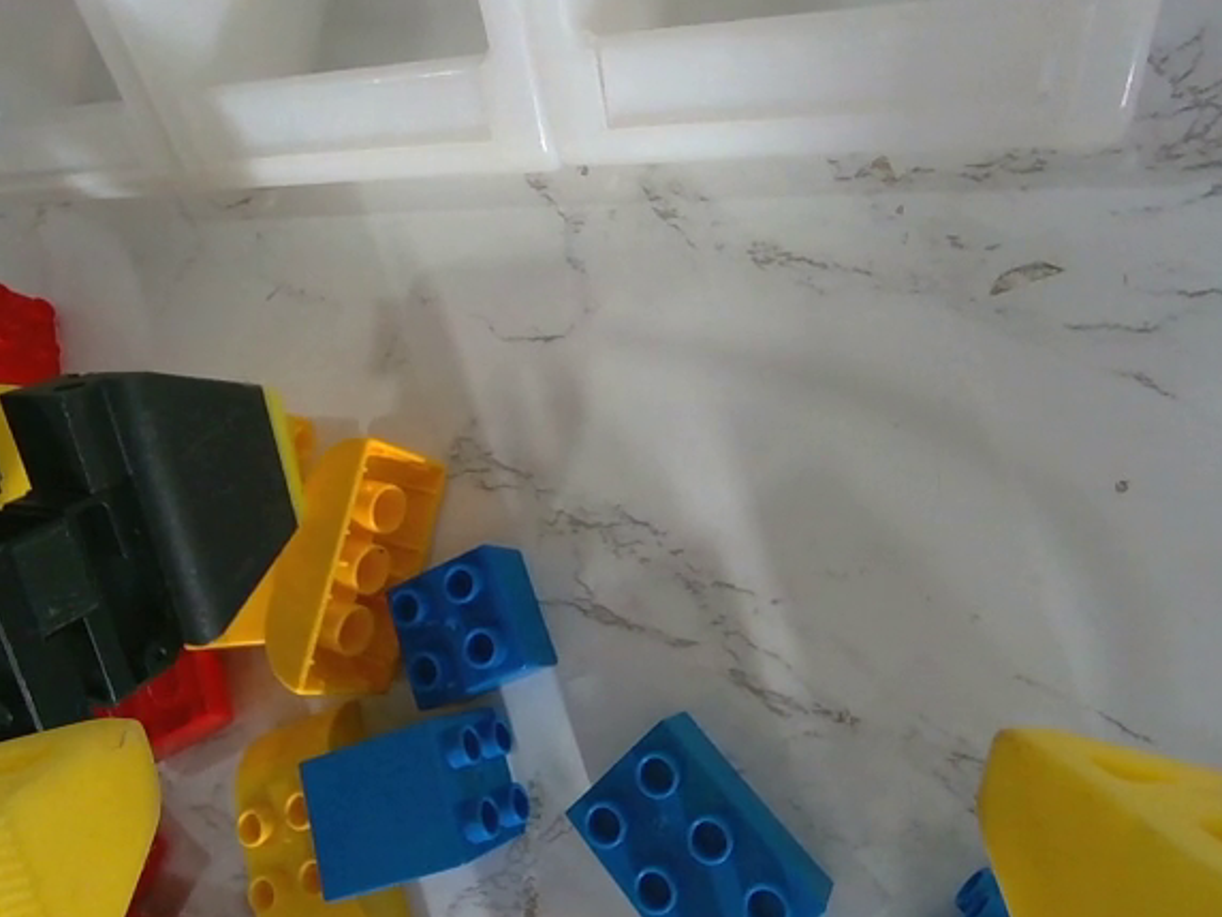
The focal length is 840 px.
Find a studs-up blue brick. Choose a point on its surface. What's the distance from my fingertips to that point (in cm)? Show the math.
Where the fingertips would meet: at (569, 769), depth: about 9.3 cm
Studs-up blue brick: at (708, 866), depth: about 17.1 cm
Ahead = object depth - fingertip depth = 17.1 - 9.3 = 7.8 cm
Right of the fingertips: about 2.9 cm
Down from the fingertips: about 5.0 cm
Total distance = sqrt(ahead^2 + right^2 + down^2) = sqrt(7.8^2 + 2.9^2 + 5.0^2) = 9.7 cm
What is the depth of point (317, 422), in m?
0.257
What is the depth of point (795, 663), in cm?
19.1
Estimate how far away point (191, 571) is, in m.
0.171
